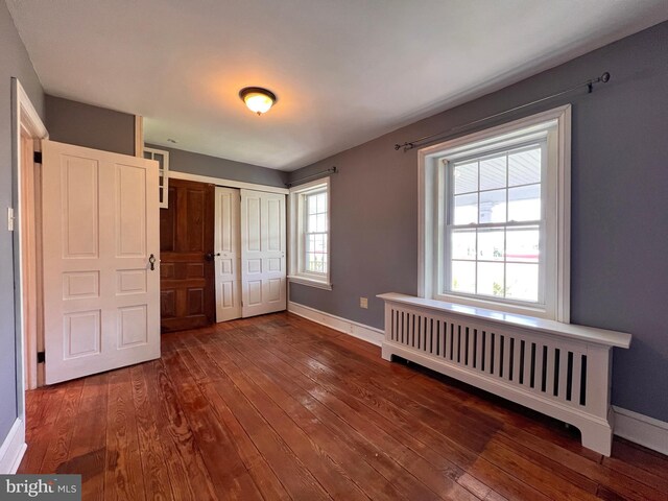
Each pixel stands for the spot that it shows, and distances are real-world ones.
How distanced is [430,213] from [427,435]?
1.94 metres

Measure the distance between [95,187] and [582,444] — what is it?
13.5 feet

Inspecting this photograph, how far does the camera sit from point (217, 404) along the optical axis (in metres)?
2.06

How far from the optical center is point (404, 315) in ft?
9.02

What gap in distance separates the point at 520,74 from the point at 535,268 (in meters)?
1.50

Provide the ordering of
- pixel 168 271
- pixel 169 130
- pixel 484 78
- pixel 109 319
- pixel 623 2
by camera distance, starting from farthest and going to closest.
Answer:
pixel 168 271 → pixel 169 130 → pixel 109 319 → pixel 484 78 → pixel 623 2

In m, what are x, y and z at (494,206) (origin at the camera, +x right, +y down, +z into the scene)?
(1.43, -0.40, 2.48)

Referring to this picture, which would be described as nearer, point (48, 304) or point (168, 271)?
point (48, 304)

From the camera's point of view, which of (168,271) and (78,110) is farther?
(168,271)

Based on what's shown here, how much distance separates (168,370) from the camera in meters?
2.63

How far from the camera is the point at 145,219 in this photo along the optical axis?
9.08 feet

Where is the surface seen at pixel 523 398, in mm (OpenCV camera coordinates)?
(1332, 1038, 1949)

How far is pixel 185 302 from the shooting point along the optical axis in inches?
152

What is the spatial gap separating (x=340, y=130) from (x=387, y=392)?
272 cm

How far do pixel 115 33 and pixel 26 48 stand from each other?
2.28ft

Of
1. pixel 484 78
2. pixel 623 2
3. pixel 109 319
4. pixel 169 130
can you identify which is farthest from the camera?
pixel 169 130

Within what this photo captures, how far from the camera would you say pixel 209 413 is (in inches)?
76.7

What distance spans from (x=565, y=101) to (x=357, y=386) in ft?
8.68

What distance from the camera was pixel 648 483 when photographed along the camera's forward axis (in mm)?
1380

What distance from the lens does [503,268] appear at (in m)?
2.43

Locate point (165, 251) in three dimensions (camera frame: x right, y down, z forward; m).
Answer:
(-2.27, 0.01, 3.73)

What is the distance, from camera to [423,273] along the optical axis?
2846 mm
